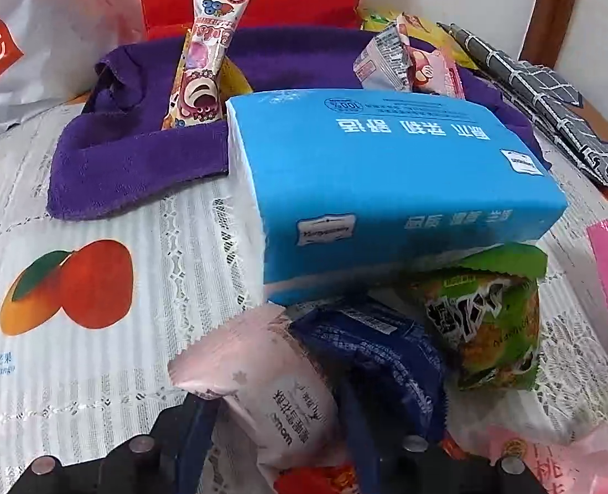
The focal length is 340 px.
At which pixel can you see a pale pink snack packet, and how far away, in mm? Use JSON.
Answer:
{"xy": [283, 407], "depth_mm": 94}

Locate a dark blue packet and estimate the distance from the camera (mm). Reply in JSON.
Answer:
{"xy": [388, 357], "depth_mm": 97}

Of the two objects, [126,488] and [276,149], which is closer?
[126,488]

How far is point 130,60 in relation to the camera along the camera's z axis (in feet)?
0.852

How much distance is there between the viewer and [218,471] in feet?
0.318

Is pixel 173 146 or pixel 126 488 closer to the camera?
pixel 126 488

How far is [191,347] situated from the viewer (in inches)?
3.91

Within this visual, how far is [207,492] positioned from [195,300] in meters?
0.080

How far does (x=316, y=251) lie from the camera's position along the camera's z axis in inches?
4.36

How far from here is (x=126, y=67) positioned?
0.827 feet

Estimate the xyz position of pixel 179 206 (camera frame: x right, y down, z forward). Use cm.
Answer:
(-6.6, -2.3, 17.4)

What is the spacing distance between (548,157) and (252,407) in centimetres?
35.4

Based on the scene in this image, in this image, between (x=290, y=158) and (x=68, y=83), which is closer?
(x=290, y=158)

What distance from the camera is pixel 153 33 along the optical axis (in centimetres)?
27.2

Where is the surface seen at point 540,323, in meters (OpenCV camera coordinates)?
(0.131, 0.036, 0.151)

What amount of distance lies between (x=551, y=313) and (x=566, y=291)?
1.14 inches

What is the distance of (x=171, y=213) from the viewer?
0.170 metres

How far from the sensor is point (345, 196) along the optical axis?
10.6 cm

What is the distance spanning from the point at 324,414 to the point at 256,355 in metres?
0.030
